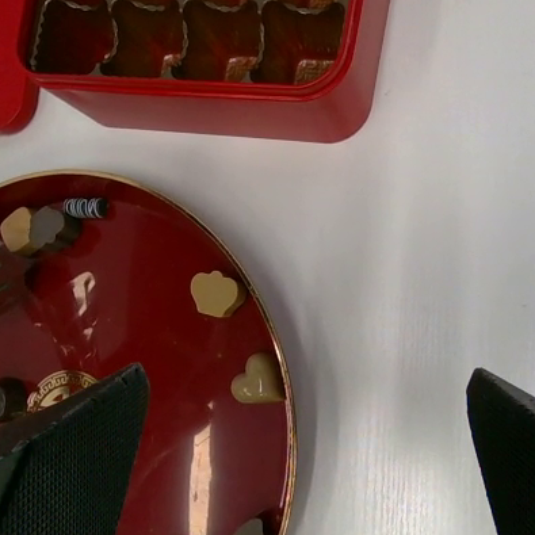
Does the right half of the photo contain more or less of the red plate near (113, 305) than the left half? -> Less
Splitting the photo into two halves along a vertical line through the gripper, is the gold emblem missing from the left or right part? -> Right
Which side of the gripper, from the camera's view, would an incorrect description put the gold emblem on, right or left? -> Right
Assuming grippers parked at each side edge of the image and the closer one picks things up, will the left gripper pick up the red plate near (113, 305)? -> Yes
